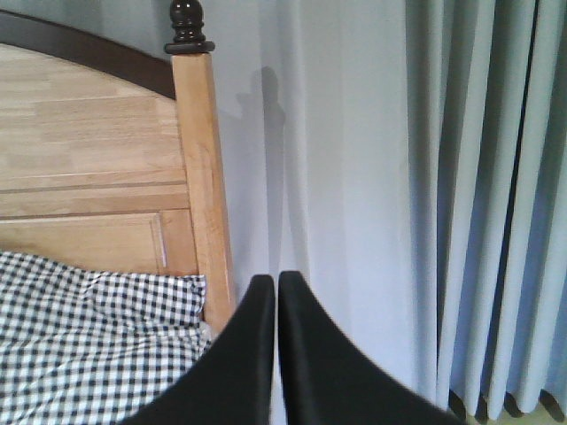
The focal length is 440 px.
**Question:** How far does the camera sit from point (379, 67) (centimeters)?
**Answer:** About 90.2 centimeters.

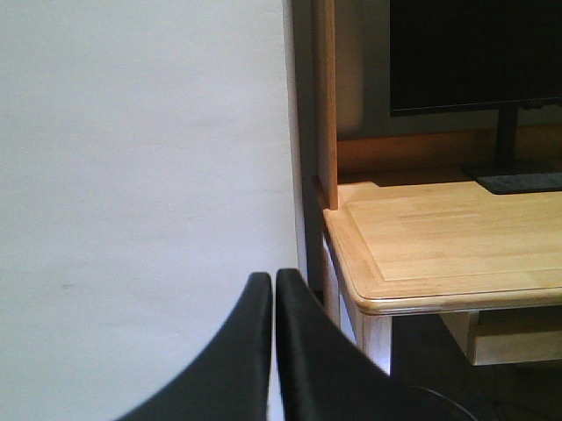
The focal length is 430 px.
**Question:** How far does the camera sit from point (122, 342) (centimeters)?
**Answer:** About 90.5 centimeters.

